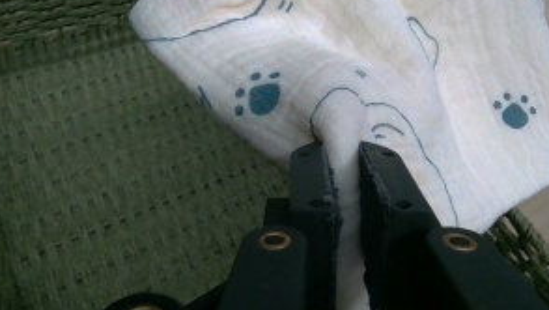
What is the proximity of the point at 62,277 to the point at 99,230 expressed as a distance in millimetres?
36

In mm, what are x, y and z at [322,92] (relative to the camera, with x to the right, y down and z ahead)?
(12, -16, 103)

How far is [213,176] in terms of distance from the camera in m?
0.319

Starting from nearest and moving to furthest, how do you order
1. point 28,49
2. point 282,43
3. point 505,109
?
point 282,43, point 505,109, point 28,49

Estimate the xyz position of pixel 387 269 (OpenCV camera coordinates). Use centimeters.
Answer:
(2.1, 2.1, 7.4)

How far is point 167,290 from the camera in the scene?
0.904ft

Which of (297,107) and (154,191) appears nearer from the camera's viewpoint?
(297,107)

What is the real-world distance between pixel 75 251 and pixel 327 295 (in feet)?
0.825

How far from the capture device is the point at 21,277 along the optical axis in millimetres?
274

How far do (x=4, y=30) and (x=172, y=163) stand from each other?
181 mm

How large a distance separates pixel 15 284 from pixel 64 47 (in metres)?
0.204

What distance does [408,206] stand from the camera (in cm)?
7.4

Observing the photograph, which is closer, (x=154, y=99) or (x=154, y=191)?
(x=154, y=191)

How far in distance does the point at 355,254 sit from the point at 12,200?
28.9 centimetres

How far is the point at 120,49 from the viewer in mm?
373

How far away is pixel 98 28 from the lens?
15.01 inches

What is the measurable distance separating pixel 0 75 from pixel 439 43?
352 mm

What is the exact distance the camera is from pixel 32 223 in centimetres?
29.1

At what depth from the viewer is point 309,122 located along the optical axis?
102mm

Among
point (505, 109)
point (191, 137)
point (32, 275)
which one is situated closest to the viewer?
point (505, 109)

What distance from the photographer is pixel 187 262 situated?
286mm

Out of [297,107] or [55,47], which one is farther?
[55,47]

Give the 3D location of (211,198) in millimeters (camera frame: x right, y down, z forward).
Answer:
(-46, 33, 310)
